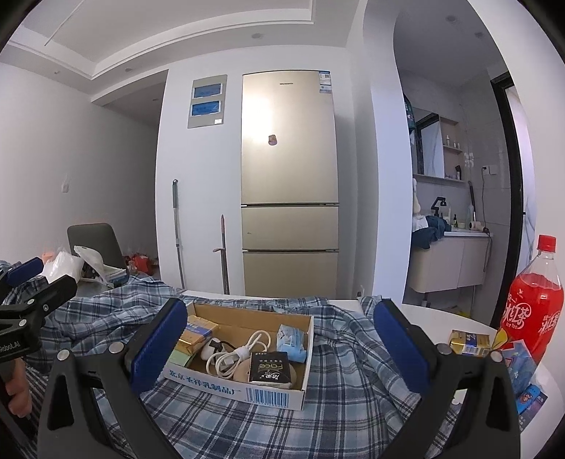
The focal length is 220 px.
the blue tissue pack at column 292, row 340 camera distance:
296 millimeters
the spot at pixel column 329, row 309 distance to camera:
418 millimeters
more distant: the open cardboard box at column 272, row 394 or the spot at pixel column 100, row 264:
The spot at pixel column 100, row 264
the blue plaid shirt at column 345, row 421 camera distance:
173 millimeters
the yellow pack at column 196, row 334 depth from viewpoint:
280 millimeters
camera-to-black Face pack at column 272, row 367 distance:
231 millimeters
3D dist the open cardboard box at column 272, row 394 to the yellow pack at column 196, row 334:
145 millimeters
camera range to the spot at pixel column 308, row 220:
1186 millimeters
